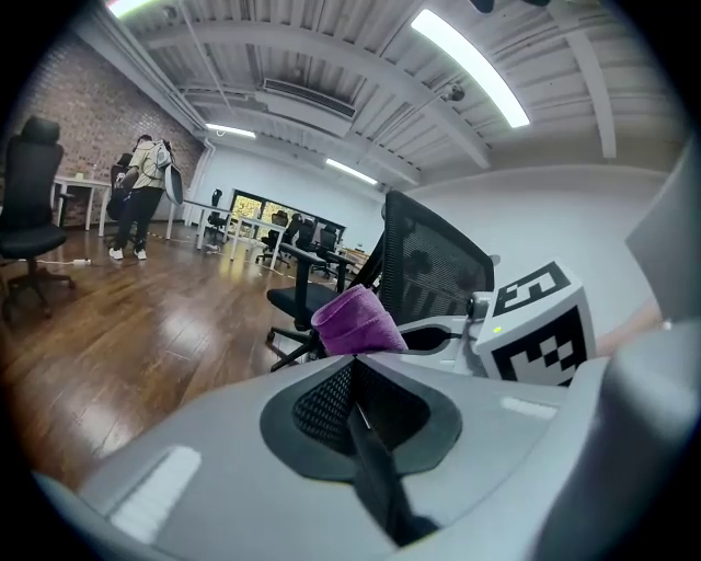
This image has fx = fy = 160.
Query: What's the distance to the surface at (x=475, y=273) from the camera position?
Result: Approximately 41.4 cm.
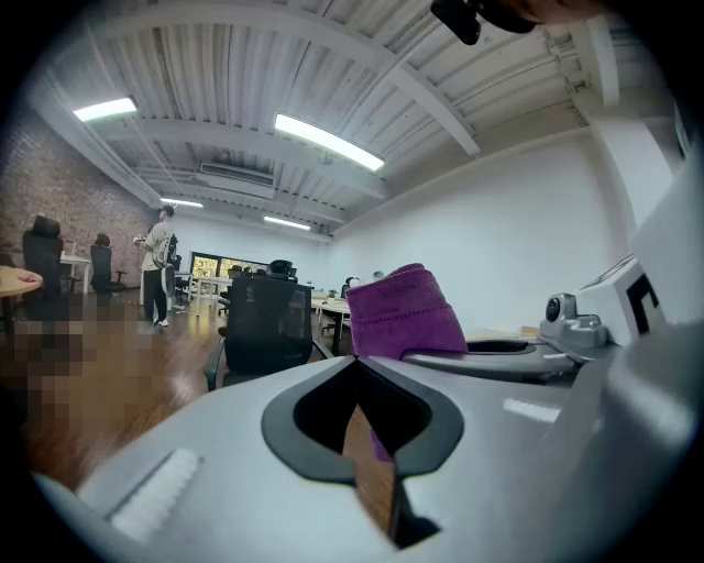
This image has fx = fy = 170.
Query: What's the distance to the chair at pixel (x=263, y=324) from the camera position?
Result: Approximately 84.6 cm.
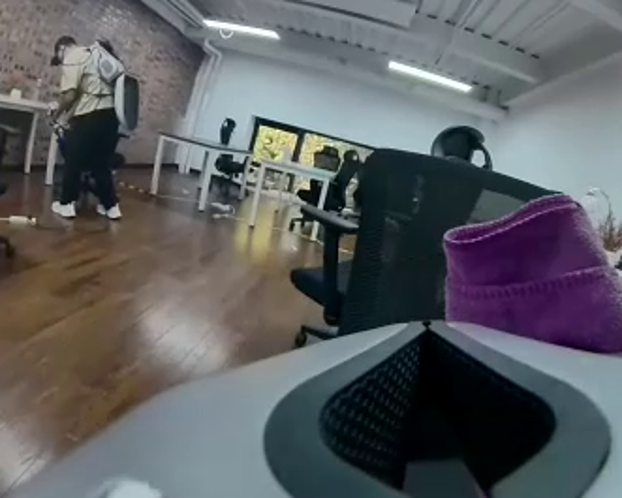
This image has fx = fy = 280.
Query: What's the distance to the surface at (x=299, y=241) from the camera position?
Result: Approximately 317.3 cm.
